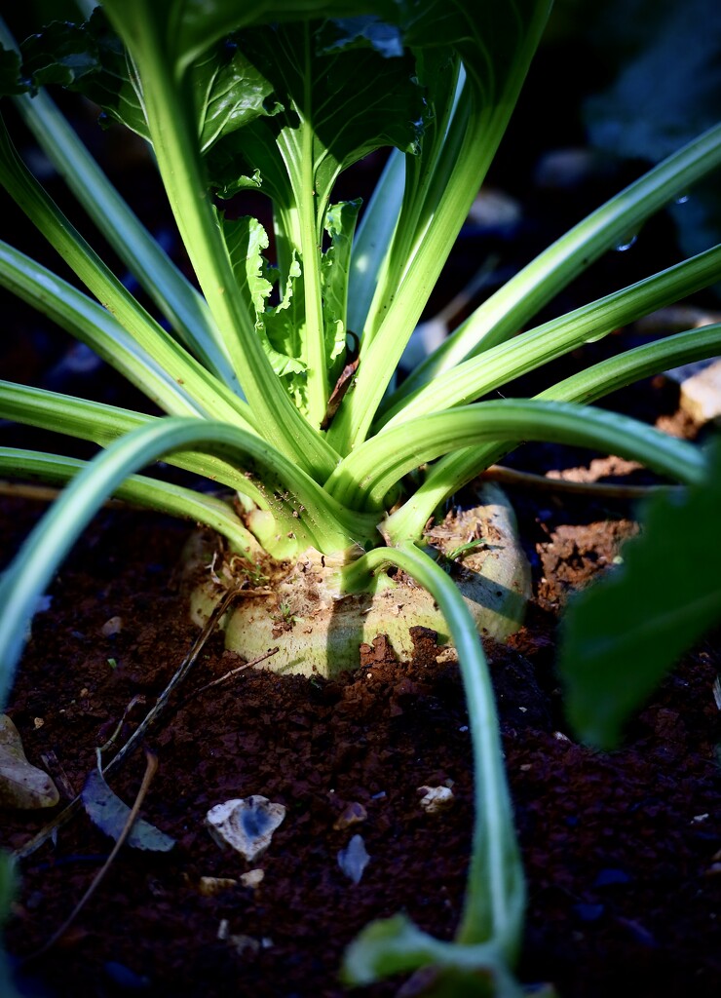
the small white stone at (246, 825) depth estimate:
41 centimetres.
Distance (the small white stone at (246, 825), the thin twig at (140, 728)):
6 centimetres.
relative depth the purple tinged leaf at (118, 817) wrt the spot at (601, 718):
9 centimetres.
point-to-point distance the purple tinged leaf at (118, 817)–the dark green leaf at (319, 110):
24 centimetres.
the thin twig at (140, 728) range from camera:
44 centimetres.
depth of the dark green leaf at (319, 110):
44 centimetres.
